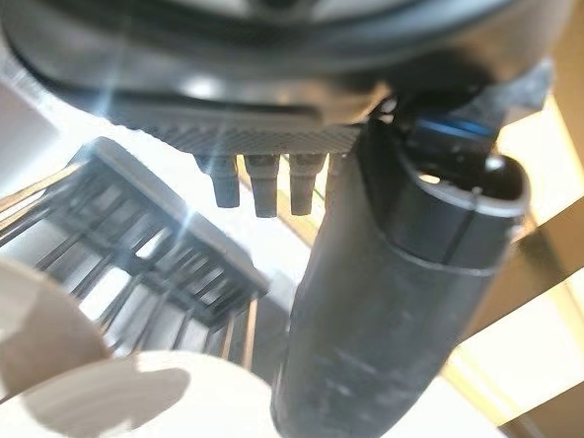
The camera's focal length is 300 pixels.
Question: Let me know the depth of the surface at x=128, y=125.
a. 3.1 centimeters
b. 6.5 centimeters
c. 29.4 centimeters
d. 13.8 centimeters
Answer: b.

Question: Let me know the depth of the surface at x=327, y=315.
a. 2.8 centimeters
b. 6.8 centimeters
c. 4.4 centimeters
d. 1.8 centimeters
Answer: b.

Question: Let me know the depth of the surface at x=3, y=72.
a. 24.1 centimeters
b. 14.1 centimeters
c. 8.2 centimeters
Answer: a.

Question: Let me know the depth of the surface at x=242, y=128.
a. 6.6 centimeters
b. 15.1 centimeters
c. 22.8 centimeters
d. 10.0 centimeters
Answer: a.

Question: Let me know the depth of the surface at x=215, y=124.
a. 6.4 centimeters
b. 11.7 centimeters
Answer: a.

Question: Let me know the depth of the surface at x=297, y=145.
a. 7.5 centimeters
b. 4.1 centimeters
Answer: a.

